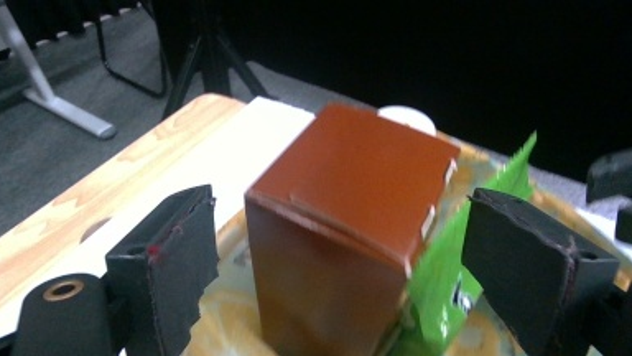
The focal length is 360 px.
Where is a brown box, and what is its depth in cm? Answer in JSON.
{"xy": [346, 248], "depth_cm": 8.9}
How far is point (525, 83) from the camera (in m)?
0.971
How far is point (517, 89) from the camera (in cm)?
99.3
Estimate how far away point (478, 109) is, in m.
1.089
